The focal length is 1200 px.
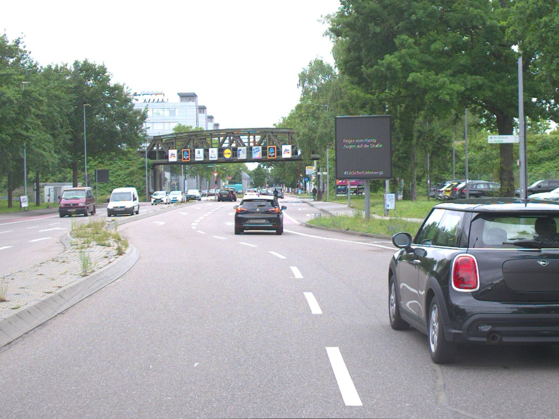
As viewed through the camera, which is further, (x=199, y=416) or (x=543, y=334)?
(x=543, y=334)

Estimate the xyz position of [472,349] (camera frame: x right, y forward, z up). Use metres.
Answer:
(1.52, 9.38, -1.09)

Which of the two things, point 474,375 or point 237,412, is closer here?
point 237,412

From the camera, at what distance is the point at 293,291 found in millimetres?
17466

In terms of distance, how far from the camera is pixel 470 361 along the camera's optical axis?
9425 mm

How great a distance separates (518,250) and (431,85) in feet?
109

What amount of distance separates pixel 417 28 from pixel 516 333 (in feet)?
117

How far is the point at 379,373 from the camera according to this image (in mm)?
9864

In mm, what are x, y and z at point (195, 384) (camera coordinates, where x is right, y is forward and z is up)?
(-643, 9163, -1327)

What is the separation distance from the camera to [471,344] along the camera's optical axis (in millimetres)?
9274

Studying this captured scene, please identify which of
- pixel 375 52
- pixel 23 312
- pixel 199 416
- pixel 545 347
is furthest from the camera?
pixel 375 52

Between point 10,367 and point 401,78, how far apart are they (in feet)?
116

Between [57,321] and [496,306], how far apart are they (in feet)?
19.5

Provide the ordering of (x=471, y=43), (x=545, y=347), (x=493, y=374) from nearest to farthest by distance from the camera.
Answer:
(x=545, y=347) → (x=493, y=374) → (x=471, y=43)

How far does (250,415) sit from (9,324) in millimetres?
4637

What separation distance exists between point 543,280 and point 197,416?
9.40ft

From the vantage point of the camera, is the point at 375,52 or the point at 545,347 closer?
the point at 545,347

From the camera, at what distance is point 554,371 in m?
9.91

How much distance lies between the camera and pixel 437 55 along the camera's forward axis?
43749 mm

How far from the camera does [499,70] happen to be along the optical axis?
147 ft

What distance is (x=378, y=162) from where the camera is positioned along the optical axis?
2015 inches

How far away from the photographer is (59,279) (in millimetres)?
17324

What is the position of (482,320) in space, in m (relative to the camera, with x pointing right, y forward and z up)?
(1.60, 9.41, -0.87)
